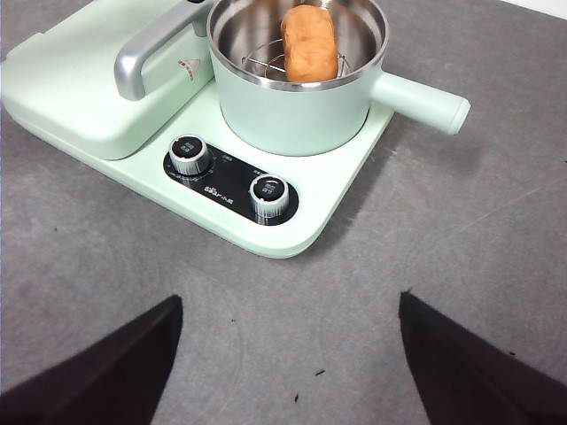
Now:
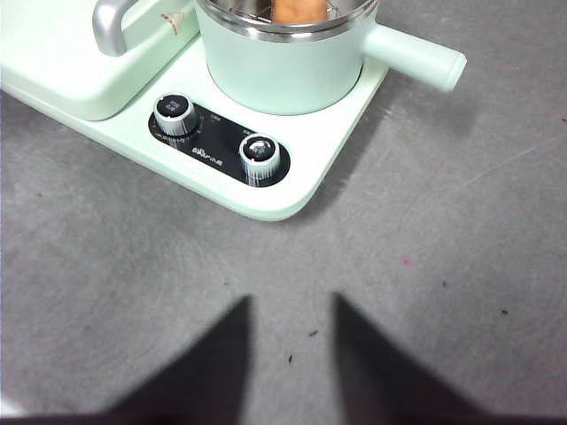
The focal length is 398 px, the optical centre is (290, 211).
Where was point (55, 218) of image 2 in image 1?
[69, 252]
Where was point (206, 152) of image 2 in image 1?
[218, 191]
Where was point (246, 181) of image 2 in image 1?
[256, 219]
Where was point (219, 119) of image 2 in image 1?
[231, 159]
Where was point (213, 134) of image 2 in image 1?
[224, 173]
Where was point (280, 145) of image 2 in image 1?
[289, 185]
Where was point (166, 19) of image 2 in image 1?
[184, 66]
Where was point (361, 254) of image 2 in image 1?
[367, 292]
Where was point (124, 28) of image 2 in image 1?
[144, 73]
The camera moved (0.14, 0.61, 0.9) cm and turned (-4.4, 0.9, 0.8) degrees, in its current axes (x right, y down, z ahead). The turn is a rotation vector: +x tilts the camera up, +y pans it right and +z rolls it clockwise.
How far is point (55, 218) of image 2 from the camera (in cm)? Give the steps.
Same point in image 1: (69, 252)
Lens distortion: small
With the camera's turn undone = (69, 252) rotated by (4.4, -0.9, -0.8) degrees = (62, 225)
Disparity in x = 62 - 55 = 7 px, too small to triangulate
Estimated depth: about 37.1 cm
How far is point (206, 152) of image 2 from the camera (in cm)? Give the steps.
Same point in image 1: (218, 191)
Lens distortion: small
With the camera's turn undone = (218, 191) rotated by (4.4, -0.9, -0.8) degrees = (211, 161)
Disparity in y = 161 - 152 = 9 px, too small to triangulate
Estimated depth: about 34.2 cm
